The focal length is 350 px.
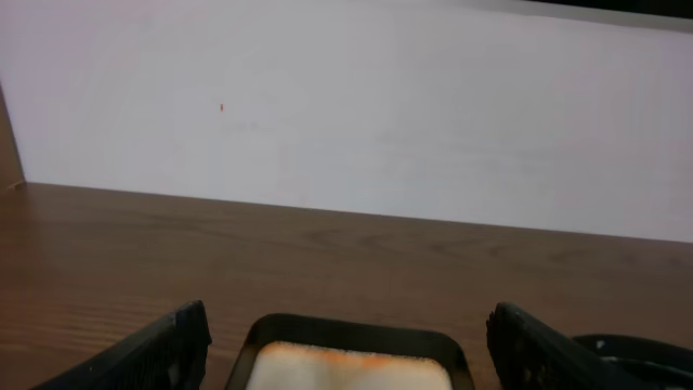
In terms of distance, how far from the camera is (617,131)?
1.939ft

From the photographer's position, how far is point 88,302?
366 mm

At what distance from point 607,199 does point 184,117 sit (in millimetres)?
760

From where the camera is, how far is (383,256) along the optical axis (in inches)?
20.30

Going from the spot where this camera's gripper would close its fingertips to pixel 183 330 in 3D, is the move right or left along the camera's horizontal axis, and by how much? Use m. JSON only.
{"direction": "left", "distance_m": 0.038}

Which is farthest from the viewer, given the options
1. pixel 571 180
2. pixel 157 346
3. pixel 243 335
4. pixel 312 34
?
pixel 571 180

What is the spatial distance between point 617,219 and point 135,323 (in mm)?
782

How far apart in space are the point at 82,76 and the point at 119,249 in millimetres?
305

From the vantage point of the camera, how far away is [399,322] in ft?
1.286

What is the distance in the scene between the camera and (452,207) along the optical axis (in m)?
0.640

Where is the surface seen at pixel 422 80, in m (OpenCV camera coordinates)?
(0.118, -0.183, 0.560)

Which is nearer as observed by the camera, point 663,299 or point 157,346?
point 157,346

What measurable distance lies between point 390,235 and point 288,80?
0.979ft

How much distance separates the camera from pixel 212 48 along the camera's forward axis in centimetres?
54.2

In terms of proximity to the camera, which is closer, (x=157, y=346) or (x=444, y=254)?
(x=157, y=346)

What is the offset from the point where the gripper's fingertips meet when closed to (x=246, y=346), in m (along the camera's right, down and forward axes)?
(-0.089, 0.098, 0.212)

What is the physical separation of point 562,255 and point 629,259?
0.121 m

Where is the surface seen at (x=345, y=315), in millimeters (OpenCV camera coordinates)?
(-3, 134, 392)

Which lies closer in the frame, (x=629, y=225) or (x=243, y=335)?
(x=243, y=335)

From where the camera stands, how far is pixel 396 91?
0.566 m

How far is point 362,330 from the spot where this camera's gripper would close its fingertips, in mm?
248

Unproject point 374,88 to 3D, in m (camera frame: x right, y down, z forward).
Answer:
(0.041, -0.172, 0.564)

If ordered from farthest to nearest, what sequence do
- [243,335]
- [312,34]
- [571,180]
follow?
[571,180] > [312,34] > [243,335]

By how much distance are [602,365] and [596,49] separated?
0.649 meters

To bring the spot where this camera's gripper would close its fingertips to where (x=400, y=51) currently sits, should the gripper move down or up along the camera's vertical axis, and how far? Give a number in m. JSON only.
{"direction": "up", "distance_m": 0.257}

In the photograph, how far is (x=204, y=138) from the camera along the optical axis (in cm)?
59.3

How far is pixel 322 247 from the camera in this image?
1.707 ft
